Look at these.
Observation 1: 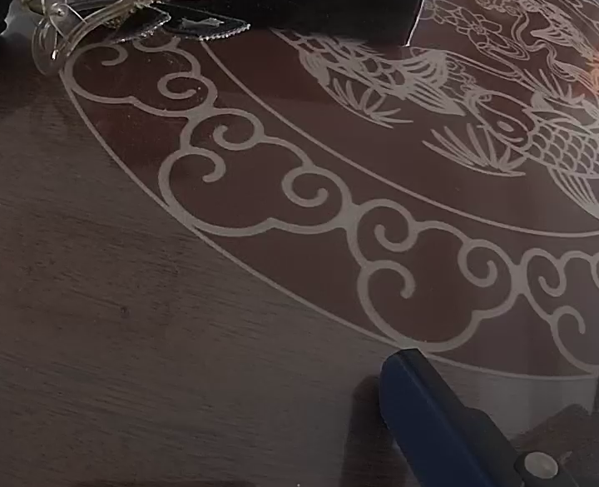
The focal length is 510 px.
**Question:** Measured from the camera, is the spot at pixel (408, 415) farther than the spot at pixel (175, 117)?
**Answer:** no

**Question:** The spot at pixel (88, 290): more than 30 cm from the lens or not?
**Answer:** no

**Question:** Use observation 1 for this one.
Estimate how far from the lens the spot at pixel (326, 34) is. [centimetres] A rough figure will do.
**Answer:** roughly 18 cm

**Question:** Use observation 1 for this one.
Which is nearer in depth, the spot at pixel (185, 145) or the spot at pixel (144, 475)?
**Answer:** the spot at pixel (144, 475)

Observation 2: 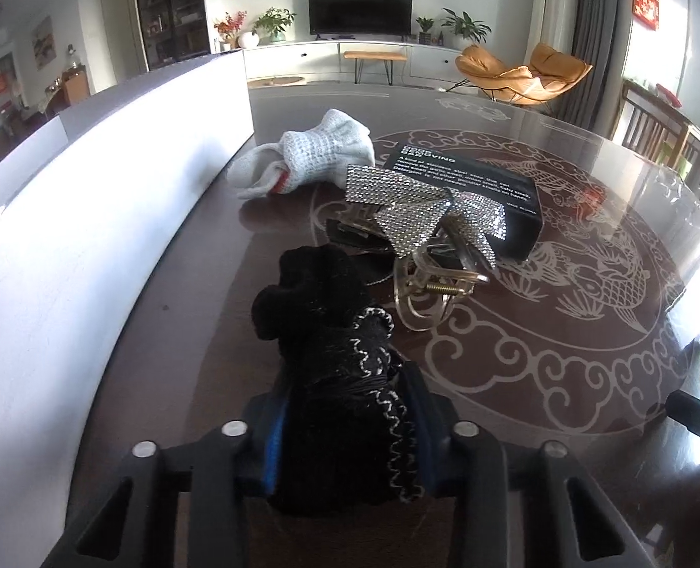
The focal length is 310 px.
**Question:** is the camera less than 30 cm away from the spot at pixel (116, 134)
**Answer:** yes

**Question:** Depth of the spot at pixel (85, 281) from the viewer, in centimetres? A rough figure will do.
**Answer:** roughly 11 cm

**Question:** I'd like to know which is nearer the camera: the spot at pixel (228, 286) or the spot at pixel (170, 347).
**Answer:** the spot at pixel (170, 347)

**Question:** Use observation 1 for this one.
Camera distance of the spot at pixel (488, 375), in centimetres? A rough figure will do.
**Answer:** roughly 12 cm

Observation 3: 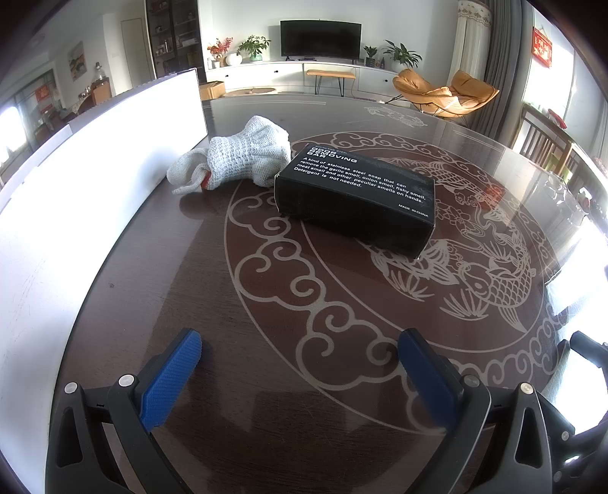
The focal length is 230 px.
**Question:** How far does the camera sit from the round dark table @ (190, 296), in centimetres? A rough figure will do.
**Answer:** roughly 13 cm

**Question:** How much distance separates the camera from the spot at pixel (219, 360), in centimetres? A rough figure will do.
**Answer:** roughly 11 cm

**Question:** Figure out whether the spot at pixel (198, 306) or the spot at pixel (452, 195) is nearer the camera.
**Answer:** the spot at pixel (198, 306)

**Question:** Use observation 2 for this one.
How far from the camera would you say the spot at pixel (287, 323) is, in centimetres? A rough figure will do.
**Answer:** roughly 10 cm

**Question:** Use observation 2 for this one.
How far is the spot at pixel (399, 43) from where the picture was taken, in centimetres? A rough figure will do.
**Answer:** roughly 198 cm

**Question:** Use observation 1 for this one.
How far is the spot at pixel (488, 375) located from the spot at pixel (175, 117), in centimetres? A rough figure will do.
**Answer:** roughly 11 cm

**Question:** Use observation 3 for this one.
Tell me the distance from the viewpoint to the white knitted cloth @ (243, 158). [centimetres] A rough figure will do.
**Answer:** roughly 17 cm

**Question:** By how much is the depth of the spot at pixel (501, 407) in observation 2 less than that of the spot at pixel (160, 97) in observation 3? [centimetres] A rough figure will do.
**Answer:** 8 cm

